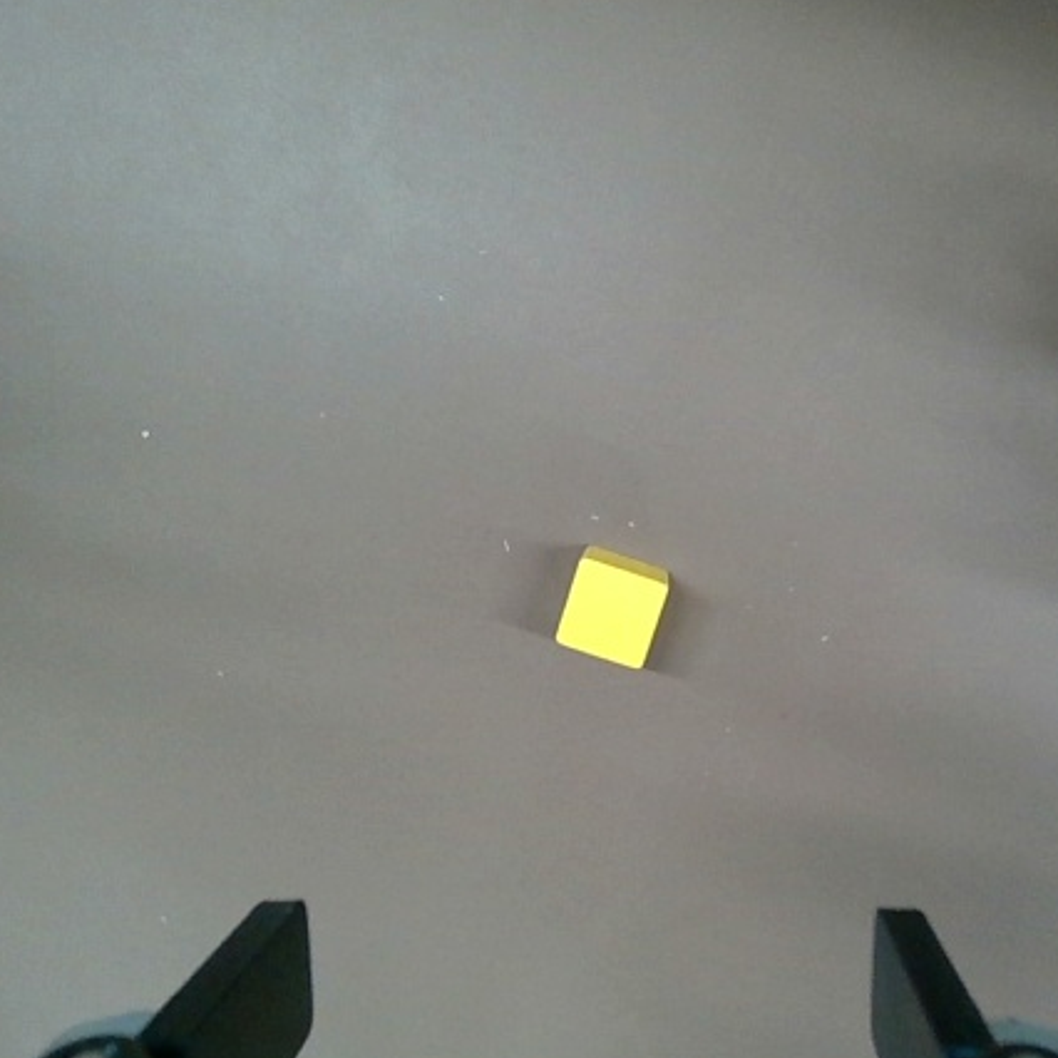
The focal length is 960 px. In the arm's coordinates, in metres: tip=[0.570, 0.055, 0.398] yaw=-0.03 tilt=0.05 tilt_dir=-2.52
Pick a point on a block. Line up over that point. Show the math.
Block: pixel (612, 609)
Going straight down, the gripper lands at: (663, 598)
Gap right in the picture ~ -0.028 m
Gap up in the picture ~ -0.006 m
Picture right, in the arm's axes = (cos(yaw), sin(yaw)) = (cos(-0.03), sin(-0.03)) = (1.000, -0.030)
Picture up, in the arm's axes = (-sin(yaw), cos(yaw)) = (0.030, 1.000)
Move = gap right * picture right + gap up * picture up = -0.028 * (1.000, -0.030) + (-0.006) * (0.030, 1.000) = (-0.028, -0.005) m
Target = tip + move = (0.570, 0.055) + (-0.028, -0.005) = (0.542, 0.050) m
Distance to move = sqrt((-0.028)**2 + (-0.005)**2) = 0.028 m
Lined up already (within 0.02 m)? 0.028 >= 0.02, so no
